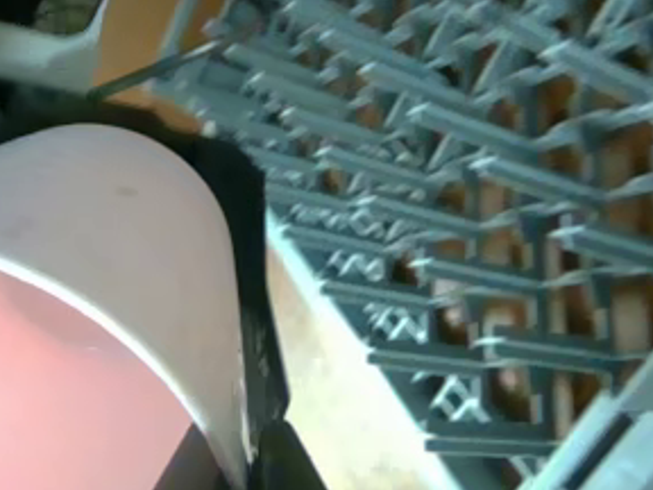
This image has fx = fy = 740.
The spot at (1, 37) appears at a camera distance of 17.4 cm.
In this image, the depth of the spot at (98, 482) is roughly 12.7 cm.
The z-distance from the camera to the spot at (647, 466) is 28.5 cm.
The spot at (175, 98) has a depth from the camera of 62.3 cm.
